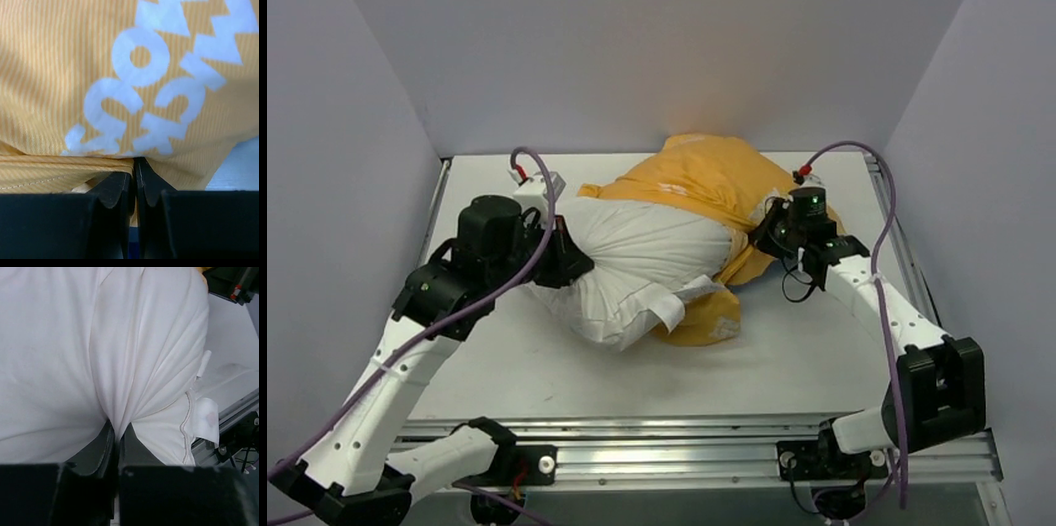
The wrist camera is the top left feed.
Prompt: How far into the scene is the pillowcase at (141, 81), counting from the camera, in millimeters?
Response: 110 millimeters

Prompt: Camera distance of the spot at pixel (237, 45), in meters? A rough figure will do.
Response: 0.12 meters

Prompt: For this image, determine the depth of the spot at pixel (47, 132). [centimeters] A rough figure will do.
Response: 11 centimeters

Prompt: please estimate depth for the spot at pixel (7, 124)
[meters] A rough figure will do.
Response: 0.11 meters

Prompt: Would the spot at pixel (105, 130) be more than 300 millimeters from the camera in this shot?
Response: no

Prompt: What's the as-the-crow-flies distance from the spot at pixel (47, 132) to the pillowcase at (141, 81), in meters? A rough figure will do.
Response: 0.06 meters

